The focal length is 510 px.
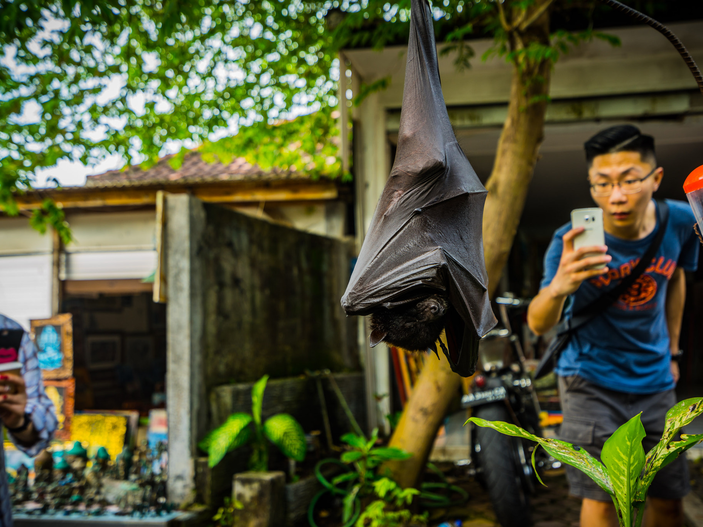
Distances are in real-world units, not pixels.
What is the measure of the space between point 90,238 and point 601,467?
793cm

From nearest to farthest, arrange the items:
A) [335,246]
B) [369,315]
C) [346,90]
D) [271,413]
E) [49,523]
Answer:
[369,315] → [49,523] → [271,413] → [346,90] → [335,246]

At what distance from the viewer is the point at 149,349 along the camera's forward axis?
984cm

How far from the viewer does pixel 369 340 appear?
102cm

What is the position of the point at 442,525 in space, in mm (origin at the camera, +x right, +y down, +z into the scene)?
(608, 1740, 3370)

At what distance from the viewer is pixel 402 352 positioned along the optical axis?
18.6ft

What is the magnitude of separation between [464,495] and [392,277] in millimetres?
3703

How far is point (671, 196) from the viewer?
369 inches

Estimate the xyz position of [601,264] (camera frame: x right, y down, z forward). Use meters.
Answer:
(0.93, 0.00, 1.88)

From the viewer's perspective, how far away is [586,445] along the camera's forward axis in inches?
82.0

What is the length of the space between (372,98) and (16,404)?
4335 millimetres

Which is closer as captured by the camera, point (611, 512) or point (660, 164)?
point (611, 512)

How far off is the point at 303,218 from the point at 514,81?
4221mm

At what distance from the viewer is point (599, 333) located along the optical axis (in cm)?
221

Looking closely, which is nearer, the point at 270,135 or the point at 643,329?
the point at 643,329

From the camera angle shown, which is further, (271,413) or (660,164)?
(660,164)

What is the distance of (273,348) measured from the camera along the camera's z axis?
4790 mm

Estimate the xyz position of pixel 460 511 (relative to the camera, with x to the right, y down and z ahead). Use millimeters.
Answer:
(824, 1882, 3842)

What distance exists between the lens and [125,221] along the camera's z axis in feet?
24.9

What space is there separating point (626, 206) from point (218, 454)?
275cm

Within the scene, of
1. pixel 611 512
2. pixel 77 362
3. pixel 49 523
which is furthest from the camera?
pixel 77 362

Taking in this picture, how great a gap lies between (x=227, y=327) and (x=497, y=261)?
2.20 meters

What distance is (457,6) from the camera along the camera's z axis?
385 centimetres
